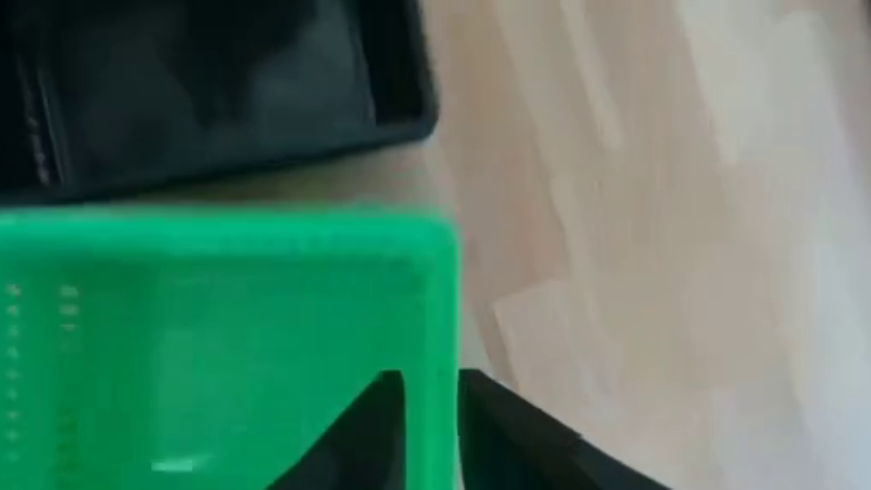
How far from the tips of my gripper is the black basket near 85,99? Tell me briefly. My estimate: 19.4 cm.
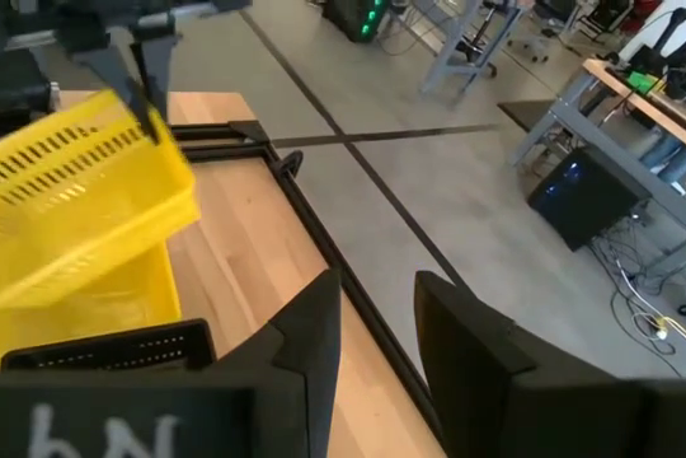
How far from the tips of my gripper is the yellow basket near 67,196? Tell me briefly. My estimate: 32.2 cm.
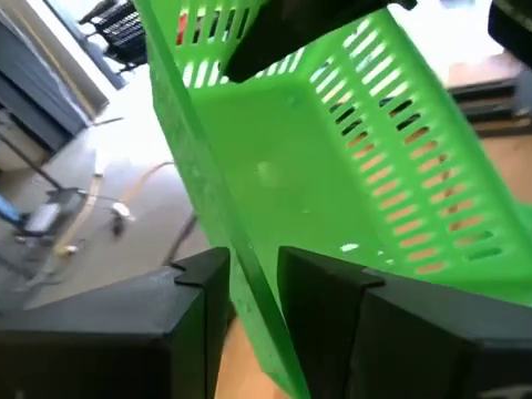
How far from the tips of my gripper is the green basket near 333,162? Tell me briefly. My estimate: 14.3 cm.
